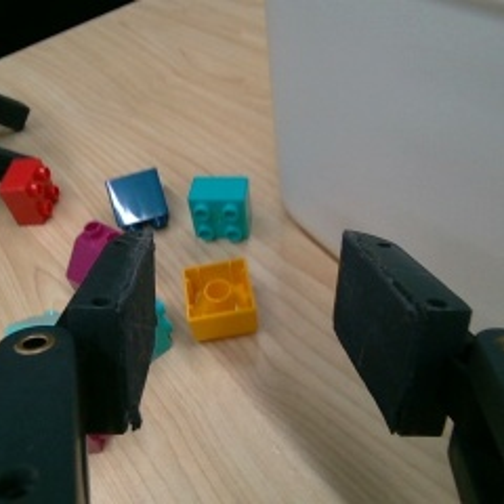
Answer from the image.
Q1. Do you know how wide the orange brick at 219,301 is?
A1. 32 millimetres

